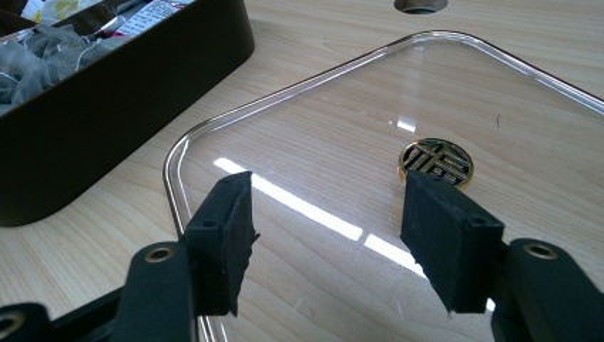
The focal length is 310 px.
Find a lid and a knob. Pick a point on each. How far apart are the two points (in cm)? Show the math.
Lid: pixel (321, 120), depth ≈ 21.6 cm
Knob: pixel (436, 160), depth ≈ 14.5 cm
Gap in the image plane ≈ 5.8 cm
Depth gap = 21.6 − 14.5 = 7.1 cm
Straight-line distance = √(gap in the image plane² + depth gap²) = √(5.8² + 7.1²) = 9.2 cm
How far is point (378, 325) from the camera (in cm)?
13.0
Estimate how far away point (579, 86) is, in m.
0.20
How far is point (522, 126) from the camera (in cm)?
18.9
